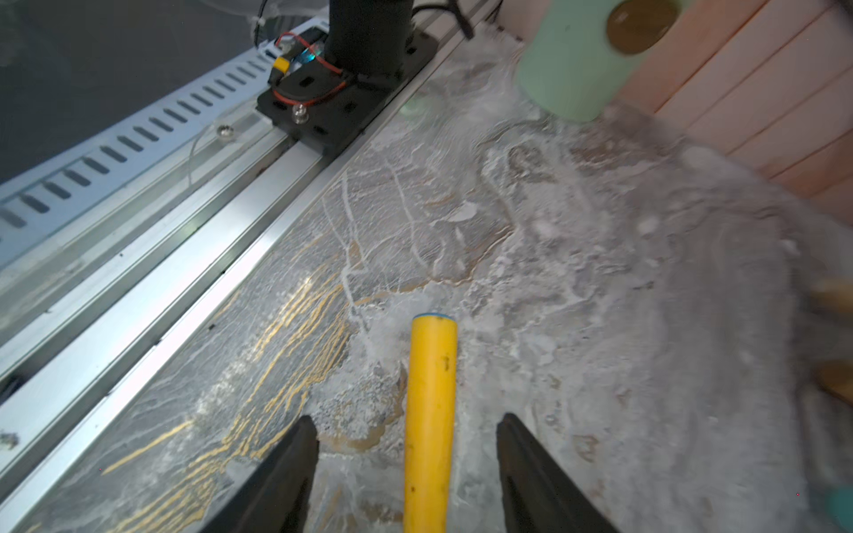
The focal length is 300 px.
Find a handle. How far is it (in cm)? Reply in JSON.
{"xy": [431, 391], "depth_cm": 13.9}
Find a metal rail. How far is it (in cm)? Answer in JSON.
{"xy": [185, 258], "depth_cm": 16.7}
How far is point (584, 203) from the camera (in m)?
0.270
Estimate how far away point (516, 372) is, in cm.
18.0
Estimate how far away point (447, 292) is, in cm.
19.5
